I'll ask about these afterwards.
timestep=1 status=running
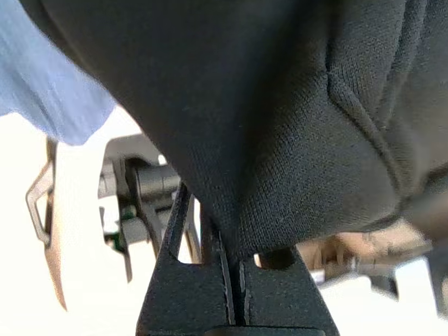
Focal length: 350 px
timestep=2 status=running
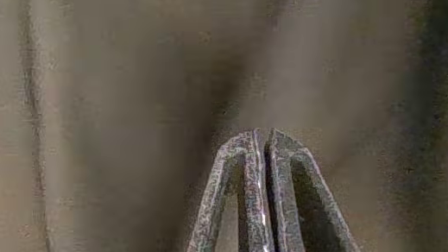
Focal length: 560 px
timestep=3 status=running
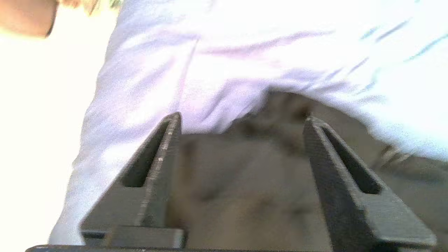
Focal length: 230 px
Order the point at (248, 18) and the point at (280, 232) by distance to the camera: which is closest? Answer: point at (280, 232)
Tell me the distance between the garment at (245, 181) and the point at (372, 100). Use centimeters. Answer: 21.8
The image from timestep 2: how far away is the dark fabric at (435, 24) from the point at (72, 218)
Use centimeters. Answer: 12.0
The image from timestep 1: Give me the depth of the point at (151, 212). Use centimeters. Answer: 78.6
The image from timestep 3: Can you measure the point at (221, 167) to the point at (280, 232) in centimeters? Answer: 11.0
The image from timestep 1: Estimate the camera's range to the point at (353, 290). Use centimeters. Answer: 36.9
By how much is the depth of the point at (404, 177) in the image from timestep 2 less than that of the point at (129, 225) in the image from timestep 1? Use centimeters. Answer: 62.4
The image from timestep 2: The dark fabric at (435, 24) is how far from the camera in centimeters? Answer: 16.3
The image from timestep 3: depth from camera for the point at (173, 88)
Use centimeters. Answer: 31.2
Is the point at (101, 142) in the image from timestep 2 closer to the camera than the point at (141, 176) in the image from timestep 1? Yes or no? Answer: Yes.
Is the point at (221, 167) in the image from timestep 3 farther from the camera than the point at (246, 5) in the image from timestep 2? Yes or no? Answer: Yes.
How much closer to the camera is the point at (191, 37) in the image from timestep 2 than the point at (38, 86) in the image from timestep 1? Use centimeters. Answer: 8.6
